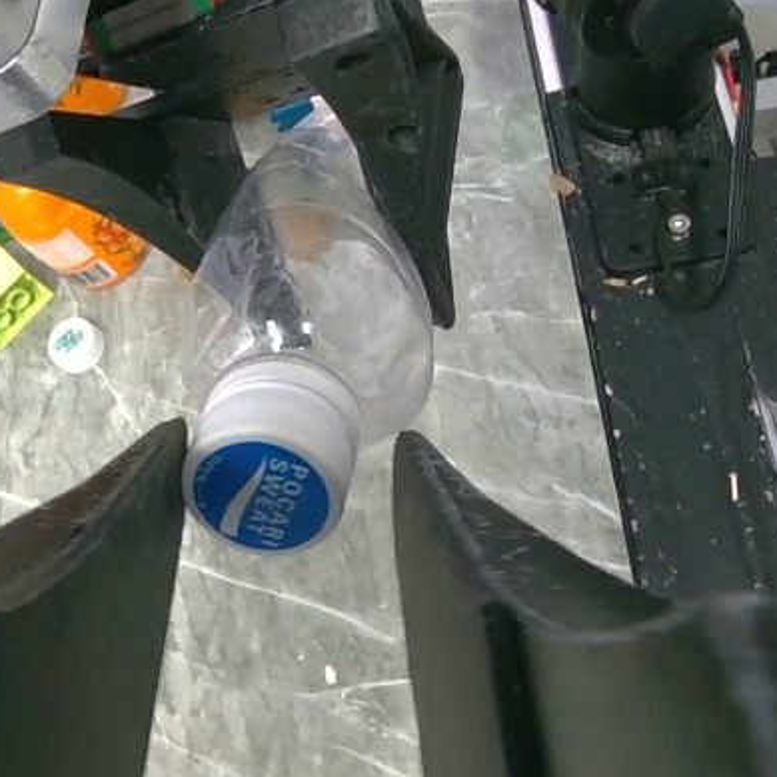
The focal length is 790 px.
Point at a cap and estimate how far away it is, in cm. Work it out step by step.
Pixel: (270, 464)
Endpoints: (242, 548), (305, 361)
Span in the image = √((305 − 242)² + (548 − 361)²) = 197 px
Actual span ≈ 3.6 cm
Depth = focal length × actual span ÷ span in the image = 790 × 3.6 ÷ 197 = 14.4 cm
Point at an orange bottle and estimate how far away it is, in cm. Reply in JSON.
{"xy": [66, 234], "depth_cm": 41.1}
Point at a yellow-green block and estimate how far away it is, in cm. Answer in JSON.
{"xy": [2, 300], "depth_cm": 45.2}
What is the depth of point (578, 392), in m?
0.362
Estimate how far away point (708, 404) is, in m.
0.341
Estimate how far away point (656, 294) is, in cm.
36.6
